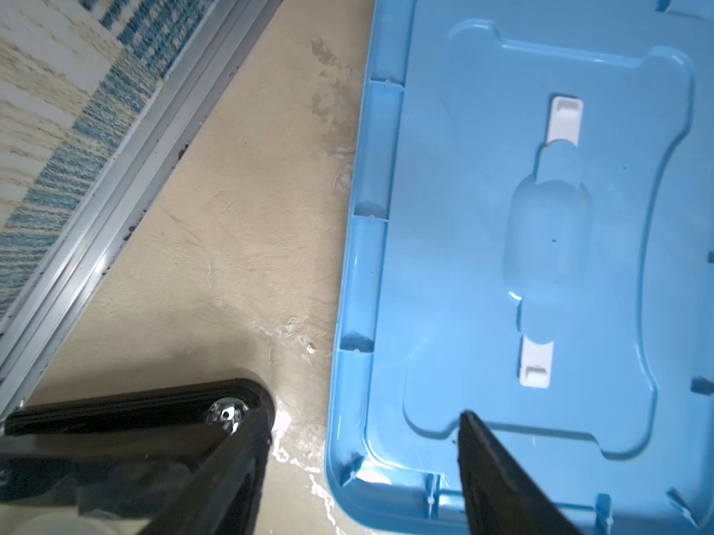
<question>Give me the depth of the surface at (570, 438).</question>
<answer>18.5 cm.</answer>
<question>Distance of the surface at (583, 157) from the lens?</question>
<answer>17.8 cm.</answer>
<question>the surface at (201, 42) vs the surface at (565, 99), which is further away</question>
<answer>The surface at (201, 42).</answer>
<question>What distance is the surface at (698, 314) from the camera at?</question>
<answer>18.2 cm.</answer>
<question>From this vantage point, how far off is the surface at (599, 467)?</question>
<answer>18.6 cm.</answer>
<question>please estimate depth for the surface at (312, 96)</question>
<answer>18.3 cm.</answer>
